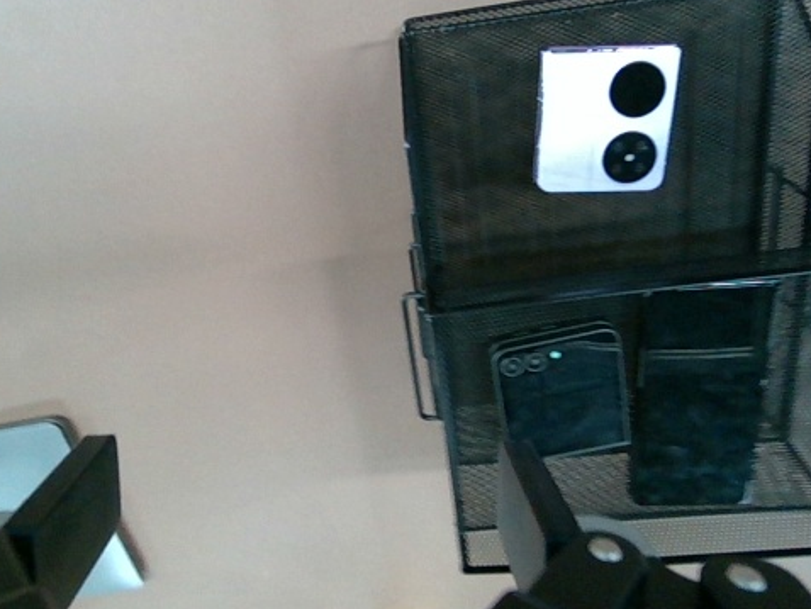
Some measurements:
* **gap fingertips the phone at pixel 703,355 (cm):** 28.7
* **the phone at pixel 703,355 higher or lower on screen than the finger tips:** higher
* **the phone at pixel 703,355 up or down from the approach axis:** down
